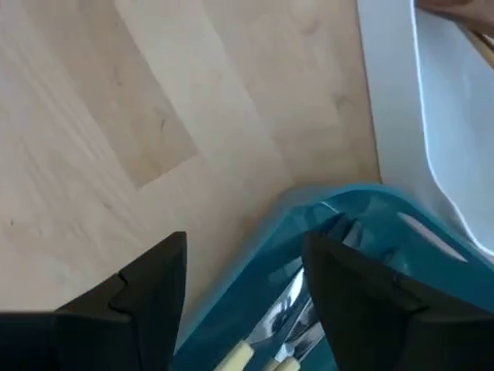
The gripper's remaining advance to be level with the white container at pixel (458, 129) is 5.0 in.
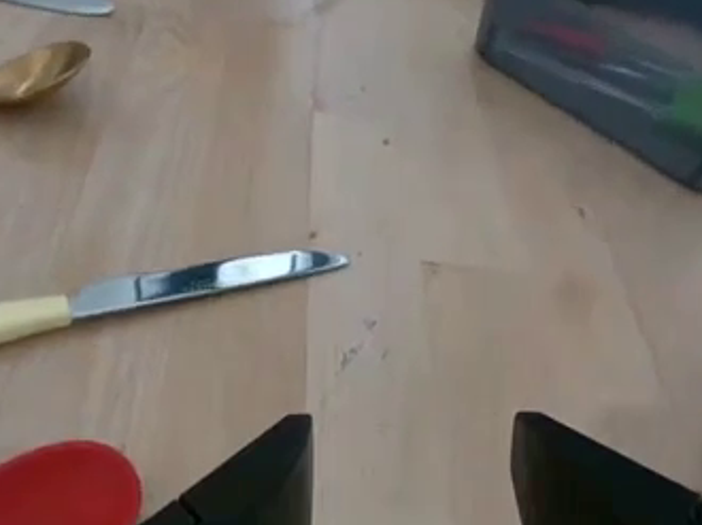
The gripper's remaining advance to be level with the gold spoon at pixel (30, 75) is 8.6 in.
